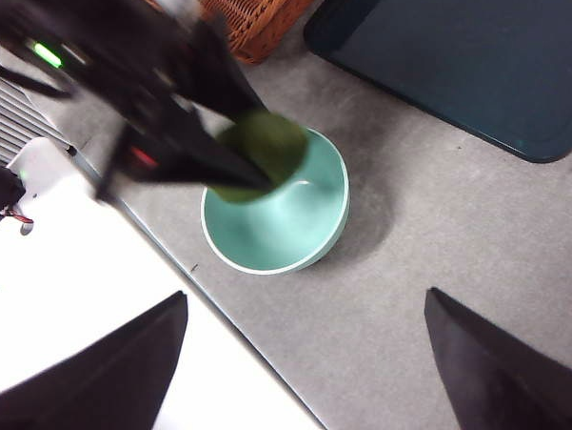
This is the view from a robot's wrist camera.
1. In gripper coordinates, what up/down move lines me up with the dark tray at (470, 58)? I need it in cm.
Up by 5.1 cm
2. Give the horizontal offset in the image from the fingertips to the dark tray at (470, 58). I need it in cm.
Right by 13.9 cm
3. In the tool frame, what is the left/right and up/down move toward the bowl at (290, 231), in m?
Left by 0.014 m, down by 0.085 m
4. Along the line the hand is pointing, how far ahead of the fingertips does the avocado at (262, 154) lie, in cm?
14.0 cm
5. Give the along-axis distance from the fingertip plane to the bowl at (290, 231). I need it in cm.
22.6 cm
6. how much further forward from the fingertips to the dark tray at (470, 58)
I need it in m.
0.279 m
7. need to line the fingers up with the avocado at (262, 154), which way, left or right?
Left
